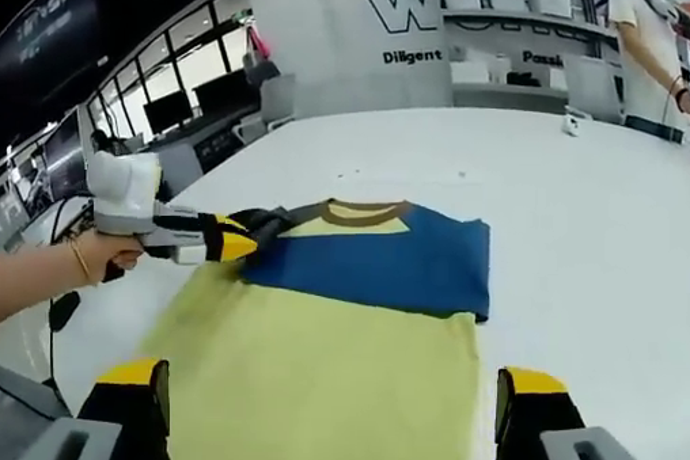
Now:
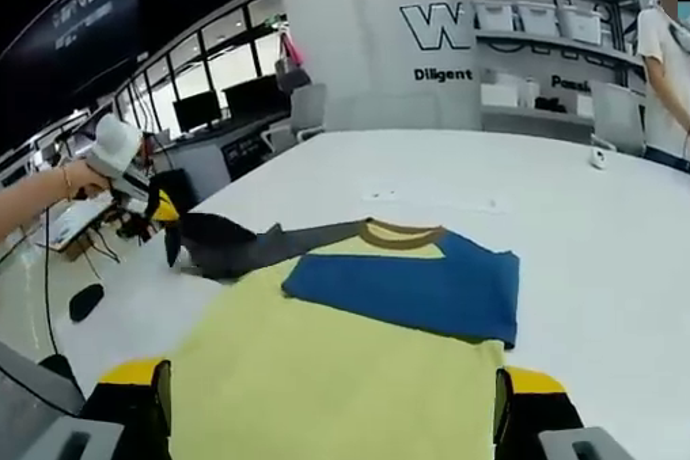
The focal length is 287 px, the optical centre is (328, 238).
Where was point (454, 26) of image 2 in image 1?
[421, 8]
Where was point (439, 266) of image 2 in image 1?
[404, 240]
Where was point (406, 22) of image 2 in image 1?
[373, 7]
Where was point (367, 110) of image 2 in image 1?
[334, 95]
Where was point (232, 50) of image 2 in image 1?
[200, 49]
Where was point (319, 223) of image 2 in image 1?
[283, 208]
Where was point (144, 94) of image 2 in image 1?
[115, 100]
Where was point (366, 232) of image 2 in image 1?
[327, 213]
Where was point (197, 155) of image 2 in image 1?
[170, 155]
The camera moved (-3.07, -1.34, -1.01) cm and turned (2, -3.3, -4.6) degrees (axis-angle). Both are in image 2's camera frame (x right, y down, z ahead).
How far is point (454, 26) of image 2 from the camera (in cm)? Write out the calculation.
Same point in image 1: (421, 8)
Lens distortion: too large to triangulate
Depth ≈ 179.7 cm
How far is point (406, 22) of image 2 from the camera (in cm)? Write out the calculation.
Same point in image 1: (373, 7)
Lens distortion: too large to triangulate
Depth ≈ 195.6 cm
